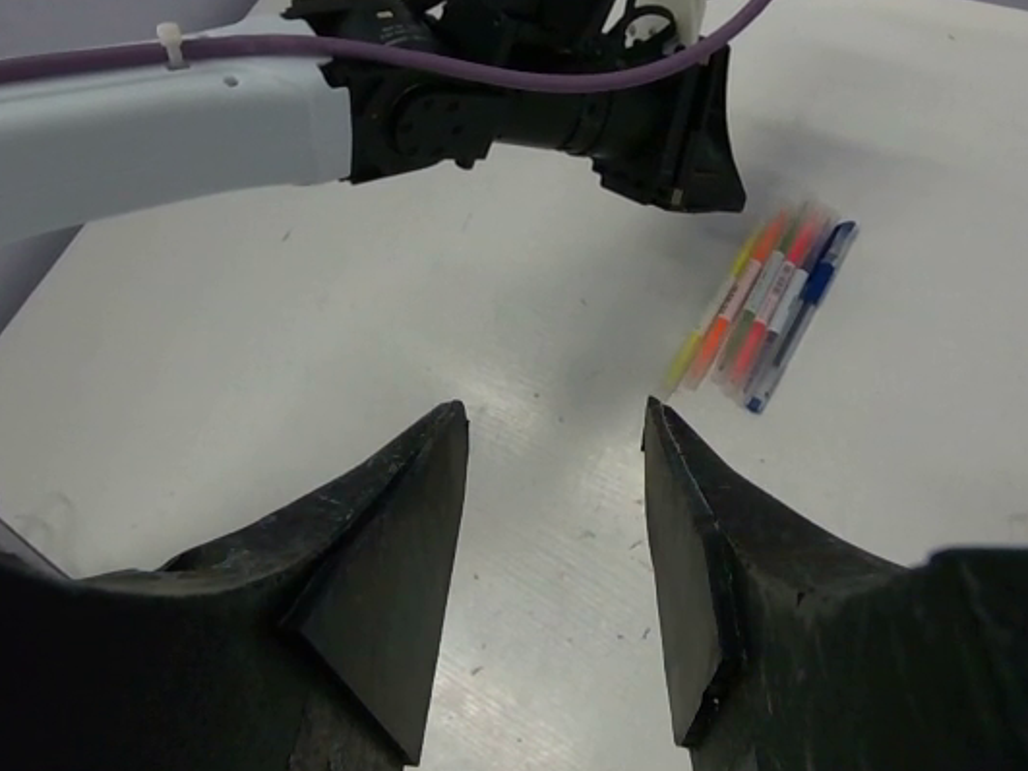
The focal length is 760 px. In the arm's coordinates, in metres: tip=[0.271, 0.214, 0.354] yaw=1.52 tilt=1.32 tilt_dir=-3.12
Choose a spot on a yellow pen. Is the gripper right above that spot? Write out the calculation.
Yellow pen: pixel (686, 355)
Spot straight below the gripper: (724, 595)
Offset right in the picture ~ -0.015 m
Offset up in the picture ~ 0.155 m
Picture right, in the arm's axes = (cos(yaw), sin(yaw)) = (cos(1.52), sin(1.52)) = (0.051, 0.999)
Picture up, in the arm's axes = (-sin(yaw), cos(yaw)) = (-0.999, 0.051)
Move = offset right * picture right + offset up * picture up = -0.015 * (0.051, 0.999) + 0.155 * (-0.999, 0.051) = (-0.156, -0.007) m
Target = tip + move = (0.271, 0.214) + (-0.156, -0.007) = (0.115, 0.207) m
Length of the move = sqrt((-0.156)**2 + (-0.007)**2) = 0.156 m
Lined up (within 0.02 m)? 0.156 >= 0.02, so no
